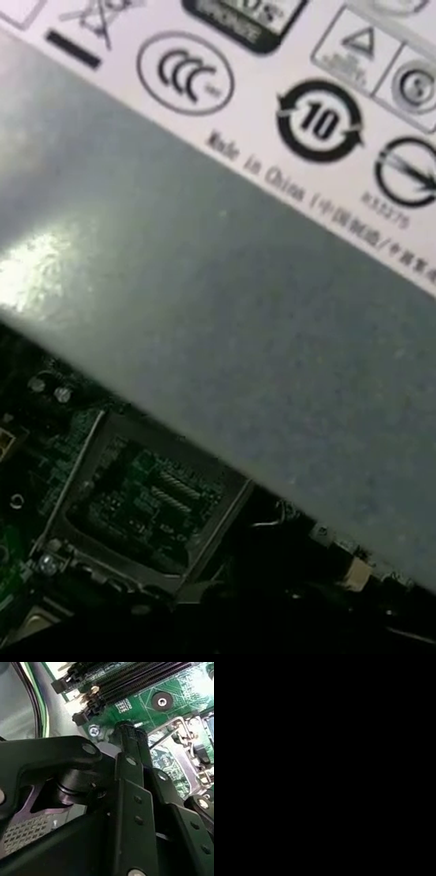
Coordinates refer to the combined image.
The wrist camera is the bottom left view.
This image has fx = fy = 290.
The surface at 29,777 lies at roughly 9 centimetres from the camera.
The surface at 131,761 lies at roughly 12 centimetres from the camera.
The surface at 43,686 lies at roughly 17 centimetres from the camera.
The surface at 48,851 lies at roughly 7 centimetres from the camera.
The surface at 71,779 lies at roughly 11 centimetres from the camera.
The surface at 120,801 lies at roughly 9 centimetres from the camera.
